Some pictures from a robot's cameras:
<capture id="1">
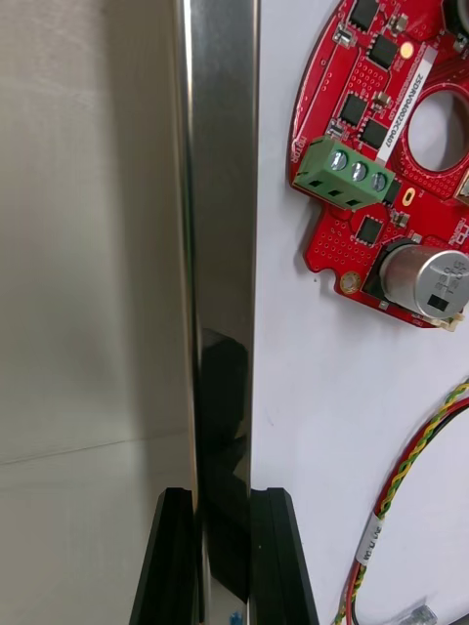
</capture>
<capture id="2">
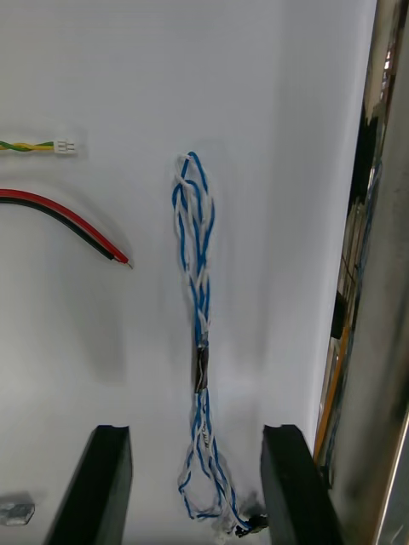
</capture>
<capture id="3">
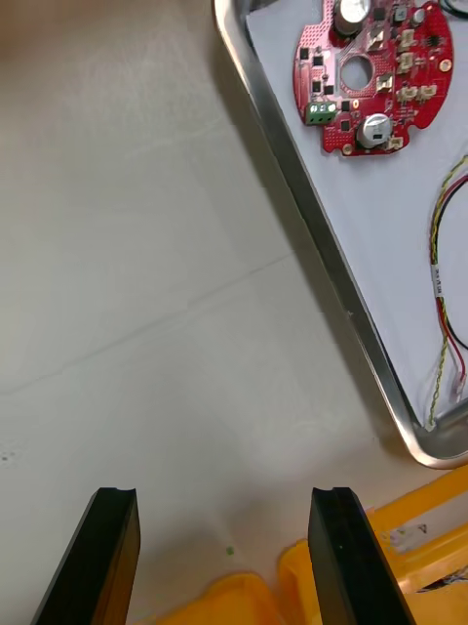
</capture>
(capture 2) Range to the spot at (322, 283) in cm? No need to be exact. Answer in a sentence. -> It's roughly 11 cm from the lens.
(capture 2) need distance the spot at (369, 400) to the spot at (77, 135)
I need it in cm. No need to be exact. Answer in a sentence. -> That's roughly 12 cm.
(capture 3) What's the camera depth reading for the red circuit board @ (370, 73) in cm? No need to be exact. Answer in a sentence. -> I'd say 23 cm.
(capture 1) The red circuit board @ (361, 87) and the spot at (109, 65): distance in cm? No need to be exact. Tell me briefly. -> ~6 cm
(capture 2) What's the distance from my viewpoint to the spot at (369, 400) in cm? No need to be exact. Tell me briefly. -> Estimated at 11 cm.
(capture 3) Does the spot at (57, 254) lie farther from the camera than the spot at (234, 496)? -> no
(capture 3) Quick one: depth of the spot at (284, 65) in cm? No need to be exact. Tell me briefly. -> 22 cm or so.
